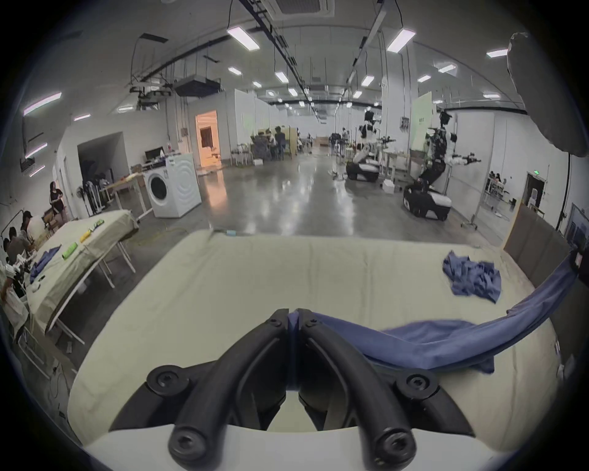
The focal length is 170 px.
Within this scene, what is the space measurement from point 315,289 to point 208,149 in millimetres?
7784

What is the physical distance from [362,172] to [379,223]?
6.436 feet

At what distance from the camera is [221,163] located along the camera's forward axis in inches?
247.10

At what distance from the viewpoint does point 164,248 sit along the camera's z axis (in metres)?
1.474

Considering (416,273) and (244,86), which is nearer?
(416,273)

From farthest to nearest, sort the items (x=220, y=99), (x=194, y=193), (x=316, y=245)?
1. (x=220, y=99)
2. (x=194, y=193)
3. (x=316, y=245)

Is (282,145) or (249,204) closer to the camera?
(249,204)

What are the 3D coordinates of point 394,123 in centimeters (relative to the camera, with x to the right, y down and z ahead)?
(320.5, -364.6, 422.2)

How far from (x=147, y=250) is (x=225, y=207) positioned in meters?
1.260

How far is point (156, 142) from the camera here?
15.658ft

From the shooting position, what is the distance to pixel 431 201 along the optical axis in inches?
71.20

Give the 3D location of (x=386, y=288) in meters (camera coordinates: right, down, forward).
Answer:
(0.297, 0.168, 0.494)

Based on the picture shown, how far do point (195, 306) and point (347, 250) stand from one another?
578mm

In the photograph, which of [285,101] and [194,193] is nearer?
[194,193]

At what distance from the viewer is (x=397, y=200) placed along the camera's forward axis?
2593mm

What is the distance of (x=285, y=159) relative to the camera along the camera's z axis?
20.436 feet

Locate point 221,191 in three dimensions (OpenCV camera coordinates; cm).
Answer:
(-140.1, -86.4, 311.2)

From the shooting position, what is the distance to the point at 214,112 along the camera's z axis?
5.339 m

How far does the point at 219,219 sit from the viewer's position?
205.1 centimetres

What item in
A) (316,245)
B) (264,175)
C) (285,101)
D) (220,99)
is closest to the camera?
(316,245)

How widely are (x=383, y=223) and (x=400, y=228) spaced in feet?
0.683

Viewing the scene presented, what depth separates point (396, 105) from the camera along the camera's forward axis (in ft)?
12.778

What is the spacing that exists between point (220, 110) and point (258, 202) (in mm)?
5736
